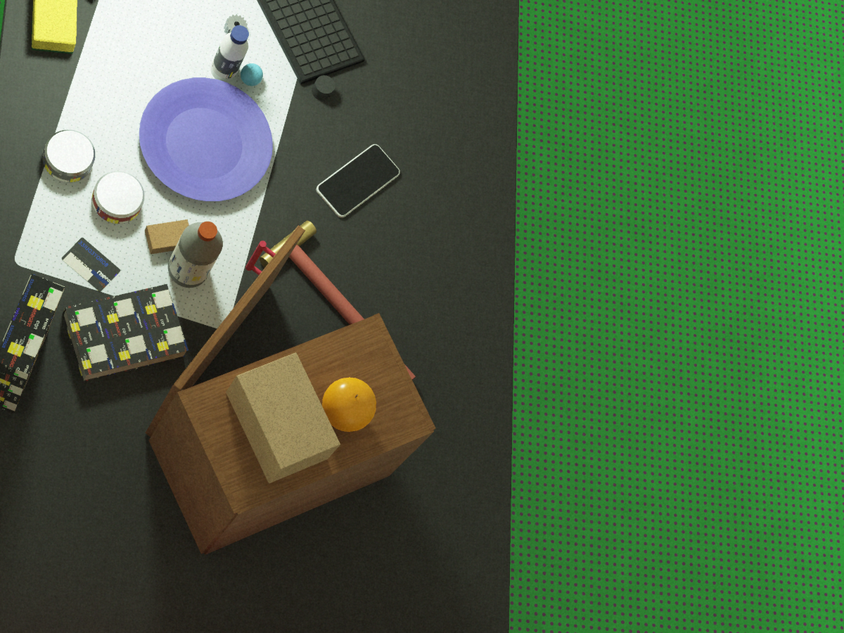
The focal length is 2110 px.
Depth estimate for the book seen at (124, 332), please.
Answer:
11 ft.
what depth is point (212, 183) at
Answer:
12 ft or so.
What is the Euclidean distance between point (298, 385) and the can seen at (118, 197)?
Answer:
Roughly 2 ft.
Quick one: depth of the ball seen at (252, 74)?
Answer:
Estimated at 12 ft.
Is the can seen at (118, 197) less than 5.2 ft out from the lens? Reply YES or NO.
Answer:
NO.
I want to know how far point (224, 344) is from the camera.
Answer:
Maybe 11 ft.
